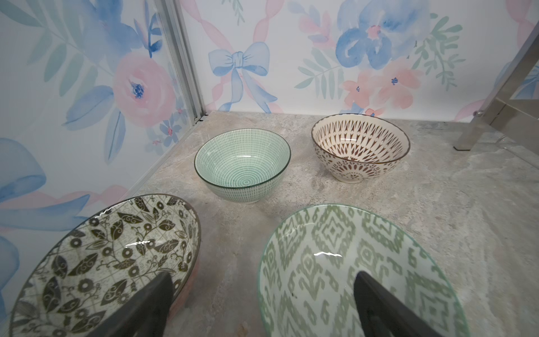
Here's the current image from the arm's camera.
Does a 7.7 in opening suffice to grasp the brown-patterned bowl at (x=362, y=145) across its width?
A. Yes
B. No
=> A
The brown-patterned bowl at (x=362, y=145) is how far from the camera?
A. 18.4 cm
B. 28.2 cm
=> B
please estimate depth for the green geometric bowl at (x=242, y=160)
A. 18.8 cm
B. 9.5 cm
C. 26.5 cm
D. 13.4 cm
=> C
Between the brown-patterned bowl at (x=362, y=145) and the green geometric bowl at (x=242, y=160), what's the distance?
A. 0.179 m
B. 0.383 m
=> A
